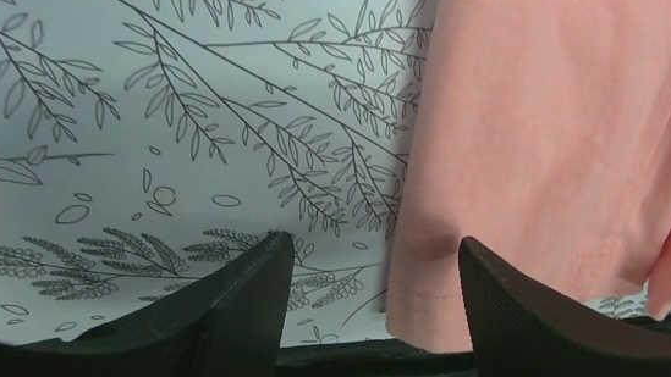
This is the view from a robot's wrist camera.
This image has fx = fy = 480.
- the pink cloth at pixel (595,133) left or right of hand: right
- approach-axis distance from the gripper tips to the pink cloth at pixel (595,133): 3.6 cm
